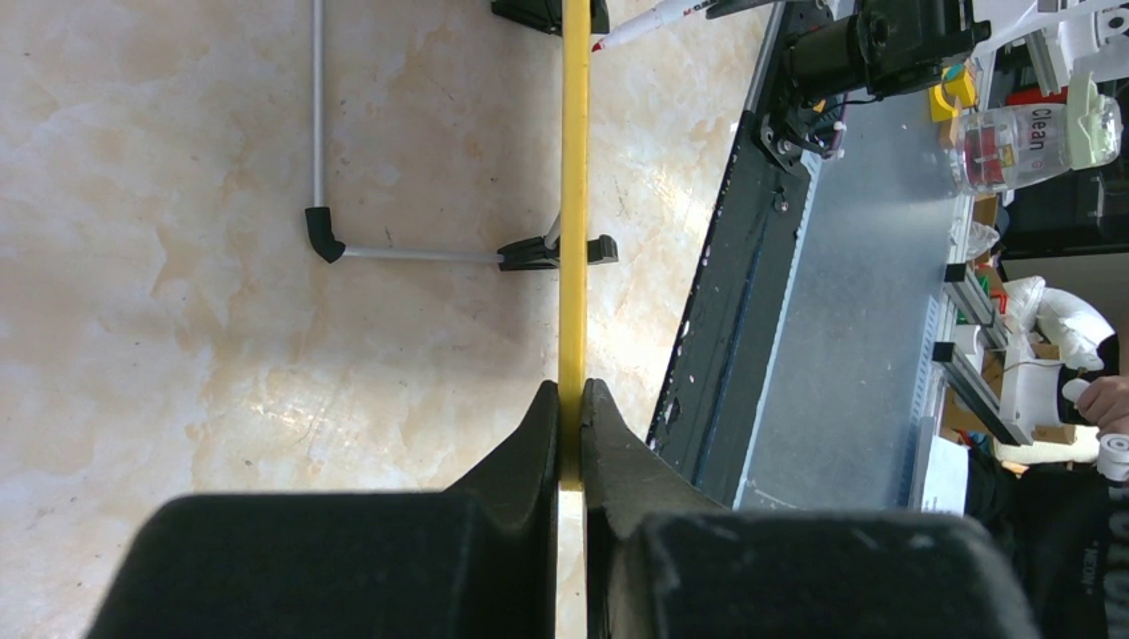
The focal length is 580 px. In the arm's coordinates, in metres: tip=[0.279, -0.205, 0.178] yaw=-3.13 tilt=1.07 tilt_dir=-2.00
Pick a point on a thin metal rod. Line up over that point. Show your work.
Thin metal rod: at (318, 105)
Where the gripper would land: (361, 372)
Gap right in the image ≈ -0.025 m
Gap up in the image ≈ 0.123 m
Image right, in the arm's axes = (cos(yaw), sin(yaw)) = (cos(-3.13), sin(-3.13)) = (-1.000, -0.012)
Image up, in the arm's axes = (-sin(yaw), cos(yaw)) = (0.012, -1.000)
Move = gap right · image right + gap up · image up = -0.025 · (-1.000, -0.012) + 0.123 · (0.012, -1.000) = (0.026, -0.123) m
Goal = tip + move = (0.279, -0.205) + (0.026, -0.123) = (0.305, -0.328) m
Length of the move = √(0.026² + (-0.123)²) = 0.126 m
Already lined up (within 0.02 m)? 0.126 ≥ 0.02, so no
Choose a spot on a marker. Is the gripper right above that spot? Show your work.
Marker: at (621, 36)
Where the gripper would land: (361, 372)
Gap right in the image ≈ 0.085 m
Gap up in the image ≈ 0.157 m
Image right, in the arm's axes = (cos(yaw), sin(yaw)) = (cos(-3.13), sin(-3.13)) = (-1.000, -0.012)
Image up, in the arm's axes = (-sin(yaw), cos(yaw)) = (0.012, -1.000)
Move = gap right · image right + gap up · image up = 0.085 · (-1.000, -0.012) + 0.157 · (0.012, -1.000) = (-0.083, -0.158) m
Goal = tip + move = (0.279, -0.205) + (-0.083, -0.158) = (0.196, -0.363) m
Length of the move = √((-0.083)² + (-0.158)²) = 0.178 m
Lined up (within 0.02 m)? 0.178 ≥ 0.02, so no
